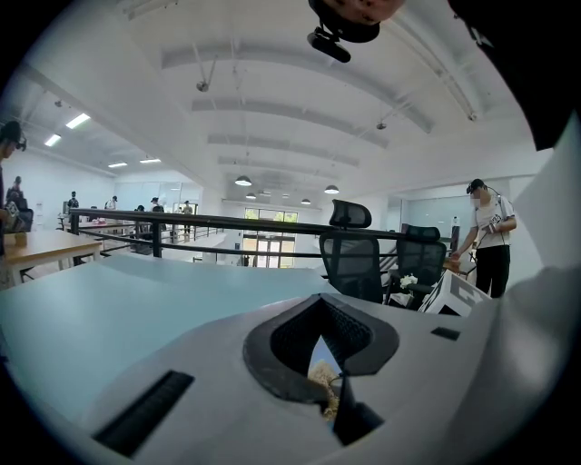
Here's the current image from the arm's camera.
The point at (294,188) closer than the point at (399,138)? (yes/no)
no

Check which of the point at (343,122) and the point at (251,164) is farther from the camera.
the point at (251,164)

How far is the point at (350,212) located from the point at (343,122)?
approximately 347 centimetres

What is the depth value of the point at (239,137)?
approximately 385 centimetres

Find the distance between the point at (399,138) and the point at (251,164).
approximately 518 centimetres

Distance to the point at (259,171) exceeds distance to the point at (350,212) by how much?
approximately 501 centimetres

I'm wondering how far the point at (239,137) is from the point at (259,171).
approximately 206 centimetres

